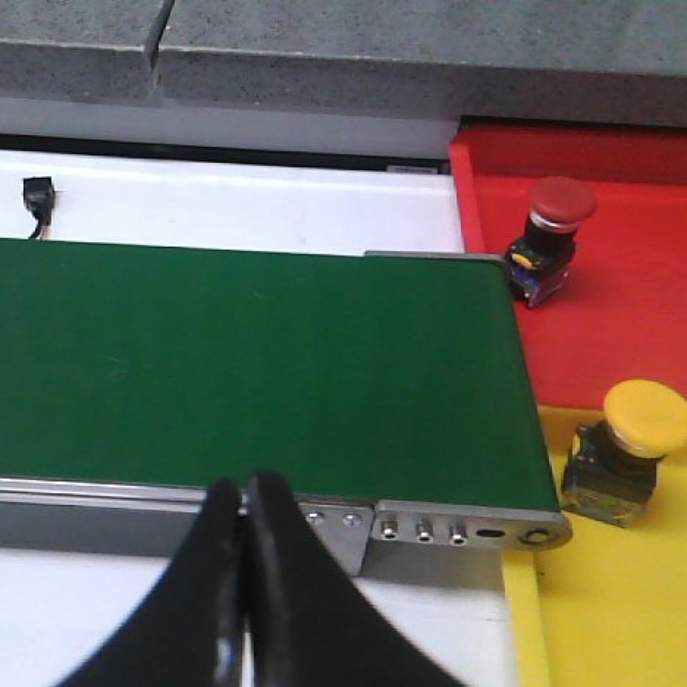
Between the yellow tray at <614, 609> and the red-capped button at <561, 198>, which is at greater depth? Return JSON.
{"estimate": "red-capped button"}
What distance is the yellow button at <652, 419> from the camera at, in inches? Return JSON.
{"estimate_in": 12.6}
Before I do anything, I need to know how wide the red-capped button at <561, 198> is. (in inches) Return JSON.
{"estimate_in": 1.4}
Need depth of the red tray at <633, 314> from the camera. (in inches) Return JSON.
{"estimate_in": 18.0}
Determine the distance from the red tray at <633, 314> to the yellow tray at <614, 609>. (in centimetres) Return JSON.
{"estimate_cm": 19.8}
